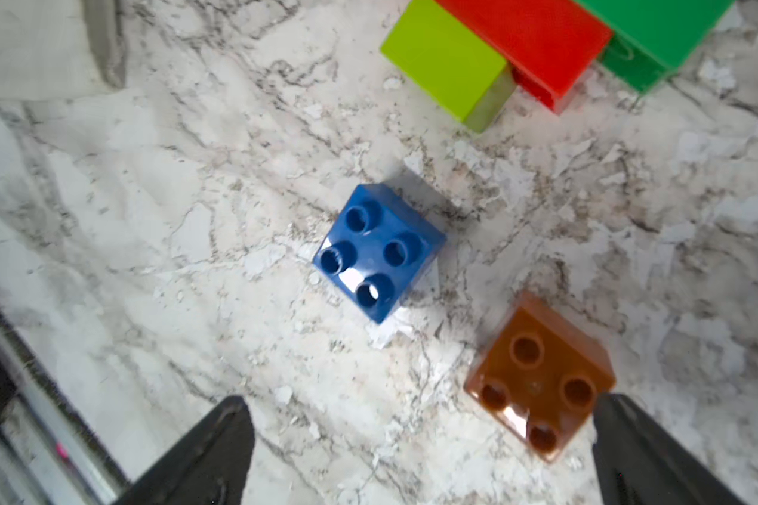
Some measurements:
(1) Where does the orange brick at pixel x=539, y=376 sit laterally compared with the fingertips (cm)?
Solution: right 3.5cm
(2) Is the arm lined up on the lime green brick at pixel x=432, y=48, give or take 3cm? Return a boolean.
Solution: false
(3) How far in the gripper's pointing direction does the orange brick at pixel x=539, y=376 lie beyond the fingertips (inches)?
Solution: 0.7in
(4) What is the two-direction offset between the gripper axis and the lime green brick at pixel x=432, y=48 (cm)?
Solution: right 0.4cm / up 7.2cm
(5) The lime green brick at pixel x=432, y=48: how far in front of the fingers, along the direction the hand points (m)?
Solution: 0.052m
